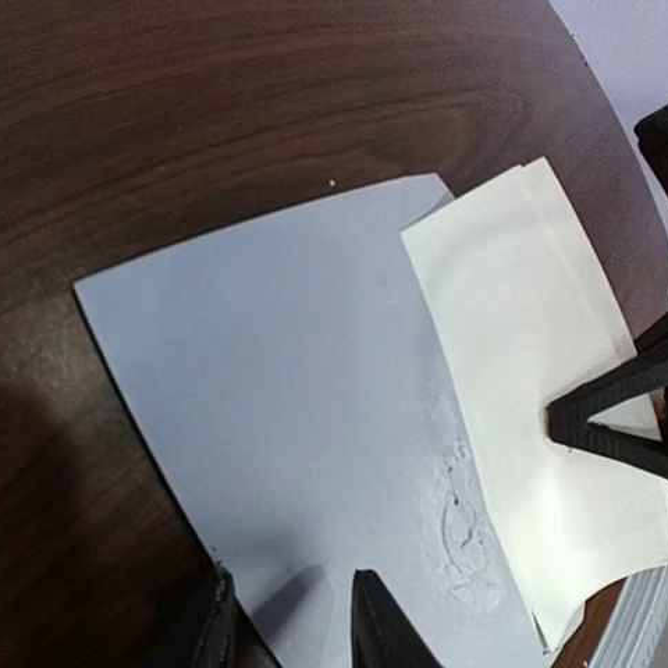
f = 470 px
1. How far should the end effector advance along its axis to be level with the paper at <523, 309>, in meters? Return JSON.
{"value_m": 0.08}
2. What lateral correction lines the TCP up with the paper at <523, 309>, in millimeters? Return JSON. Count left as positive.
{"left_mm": -80}
